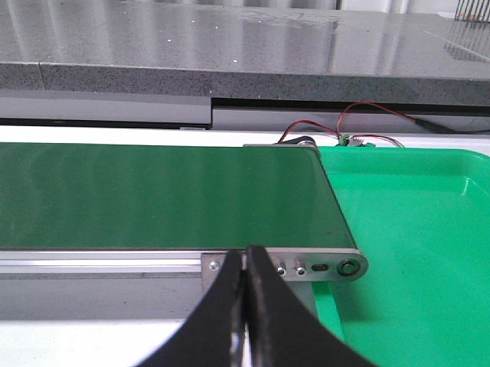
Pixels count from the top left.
What is the separation between the fingertips and the green tray located at (416, 204)? Reply in plain English.
Looks like 36.1 centimetres.

